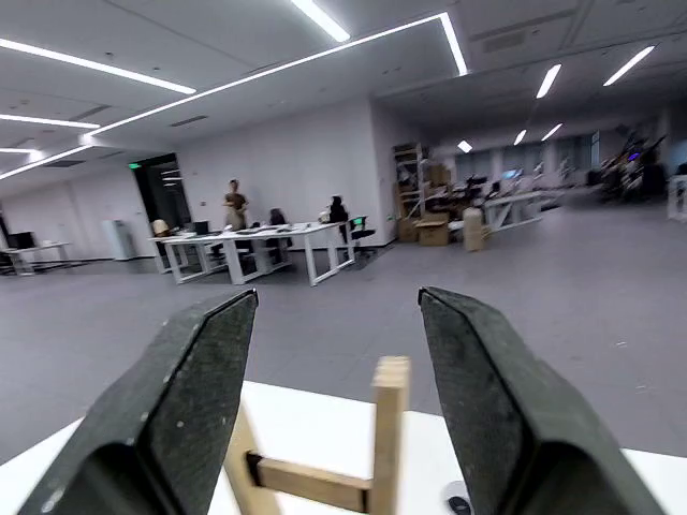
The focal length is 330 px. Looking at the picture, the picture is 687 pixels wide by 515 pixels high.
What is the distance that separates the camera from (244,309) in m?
0.09

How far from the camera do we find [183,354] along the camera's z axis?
0.06 metres

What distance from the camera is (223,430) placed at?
0.08m

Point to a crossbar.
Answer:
(311, 482)

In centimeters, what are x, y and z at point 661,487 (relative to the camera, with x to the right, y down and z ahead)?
(35.0, 23.0, 34.5)

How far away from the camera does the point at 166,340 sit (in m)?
0.07

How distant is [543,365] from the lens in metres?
0.06

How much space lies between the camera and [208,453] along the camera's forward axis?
0.228 feet

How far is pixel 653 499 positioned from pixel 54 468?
0.277ft

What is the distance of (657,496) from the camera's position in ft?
1.10

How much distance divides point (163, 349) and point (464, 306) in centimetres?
6.5

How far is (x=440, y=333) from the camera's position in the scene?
0.278ft

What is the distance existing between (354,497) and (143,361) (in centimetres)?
19.9

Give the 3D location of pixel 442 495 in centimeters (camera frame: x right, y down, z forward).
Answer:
(11.9, 25.5, 38.2)

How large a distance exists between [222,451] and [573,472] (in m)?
0.07
